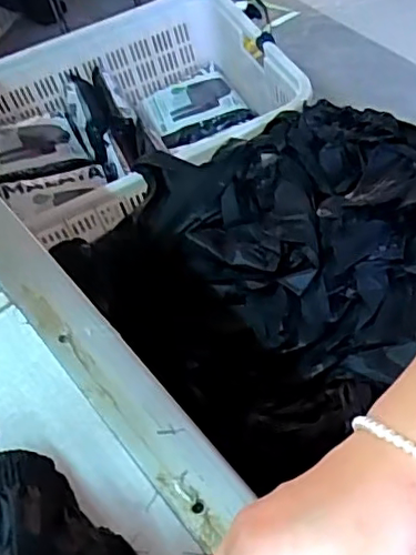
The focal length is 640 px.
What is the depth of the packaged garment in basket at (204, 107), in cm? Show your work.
Endpoints: (146, 135), (234, 90)
Physical size ≈ 25.7 cm
Size in pixels = √((234 - 146)² + (135 - 90)²) = 99 px
Distance = focal length × physical size / size in pixels = 640 × 25.7 / 99 = 166.1 cm
